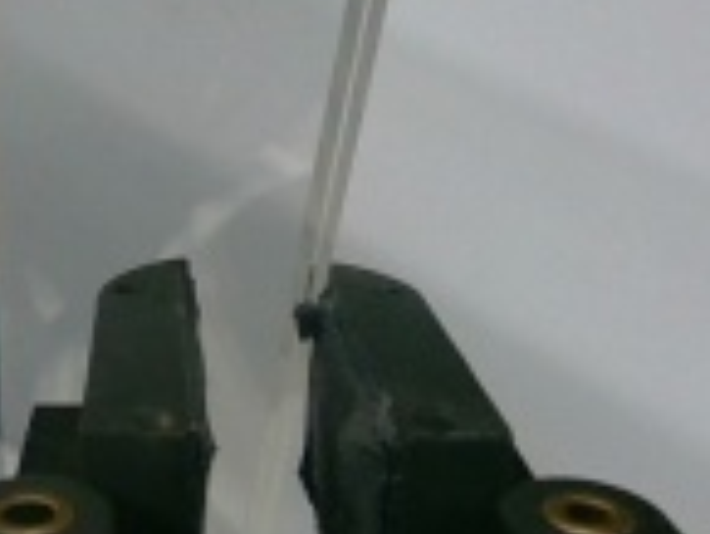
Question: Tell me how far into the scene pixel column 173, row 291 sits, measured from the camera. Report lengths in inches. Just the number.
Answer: 4.0

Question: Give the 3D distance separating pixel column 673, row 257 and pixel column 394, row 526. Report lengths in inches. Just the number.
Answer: 10.9

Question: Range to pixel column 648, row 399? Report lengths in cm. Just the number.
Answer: 31.3

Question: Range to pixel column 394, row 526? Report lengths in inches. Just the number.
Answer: 3.0

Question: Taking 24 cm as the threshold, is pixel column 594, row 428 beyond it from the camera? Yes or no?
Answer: Yes

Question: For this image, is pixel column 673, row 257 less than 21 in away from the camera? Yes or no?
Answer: Yes

